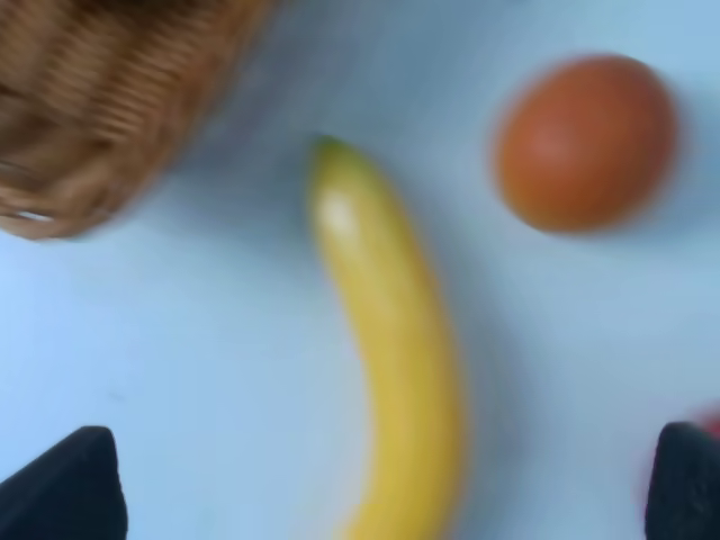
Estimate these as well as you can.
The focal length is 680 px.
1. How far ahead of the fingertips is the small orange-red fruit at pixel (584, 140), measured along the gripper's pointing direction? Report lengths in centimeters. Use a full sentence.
The forward offset of the small orange-red fruit at pixel (584, 140) from the gripper's fingertips along the tool axis is 12.1 centimeters.
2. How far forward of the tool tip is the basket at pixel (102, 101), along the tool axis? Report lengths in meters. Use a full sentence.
The approach depth from the fingertips to the basket at pixel (102, 101) is about 0.177 meters.
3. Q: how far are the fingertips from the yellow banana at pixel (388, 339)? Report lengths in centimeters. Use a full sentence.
The gap between the jaw tips and the yellow banana at pixel (388, 339) is about 12.4 centimeters.
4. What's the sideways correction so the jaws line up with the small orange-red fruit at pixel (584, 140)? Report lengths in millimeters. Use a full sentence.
Relative to the jaws, the side-to-side position of the small orange-red fruit at pixel (584, 140) is 68 millimeters to the right.
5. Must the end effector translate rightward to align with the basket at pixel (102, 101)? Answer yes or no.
no
